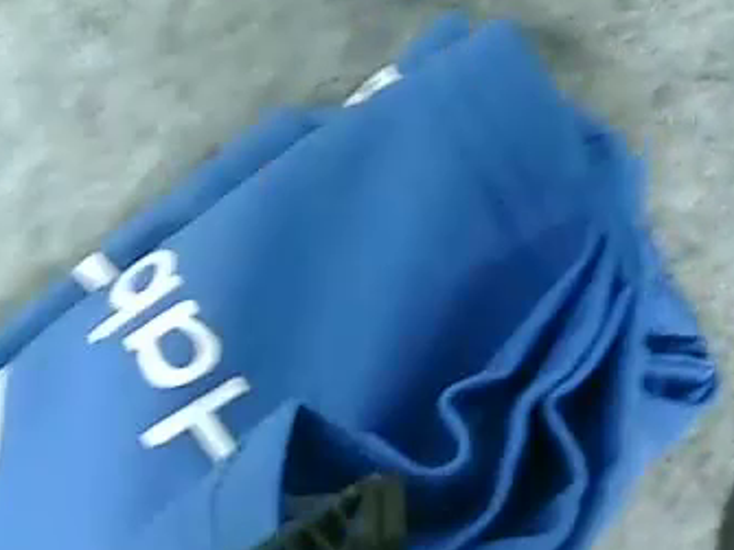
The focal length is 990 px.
> Give me the range from the camera to the surface at (23, 14). Report lengths in mm.
218mm
> How much farther off is the surface at (158, 95) than the surface at (386, 535)? Report lengths in mm.
97mm
> Can you tell how far the blue shirt at (314, 360) is from the camera? Report lengths in mm.
178mm
> If you stretched a string from the blue shirt at (314, 360) straight to the surface at (95, 461), how long would it be? Report lengths in mm.
47mm
> Find the distance between the surface at (95, 461) and the camera. Report lengths in mm.
189mm
